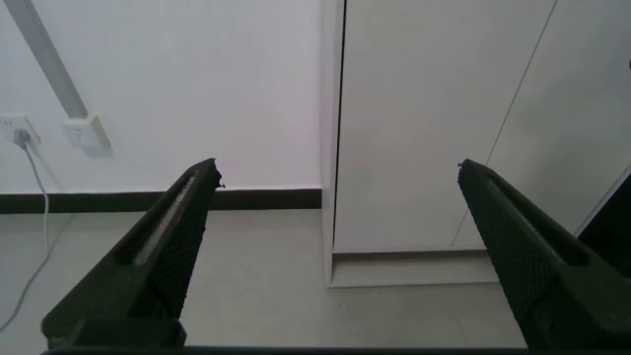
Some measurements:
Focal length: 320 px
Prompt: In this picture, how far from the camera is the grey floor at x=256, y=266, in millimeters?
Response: It's 686 millimeters away.

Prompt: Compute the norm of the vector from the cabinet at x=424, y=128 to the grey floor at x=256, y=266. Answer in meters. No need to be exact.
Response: It's about 0.46 meters.

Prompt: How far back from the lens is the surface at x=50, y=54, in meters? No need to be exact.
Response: 0.56 meters from the camera.

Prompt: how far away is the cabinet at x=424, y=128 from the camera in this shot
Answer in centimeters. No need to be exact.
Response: The cabinet at x=424, y=128 sits about 41 centimeters away.

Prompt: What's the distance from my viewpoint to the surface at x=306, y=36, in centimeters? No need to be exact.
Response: 56 centimeters, roughly.

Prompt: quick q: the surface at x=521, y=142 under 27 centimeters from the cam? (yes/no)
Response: No.

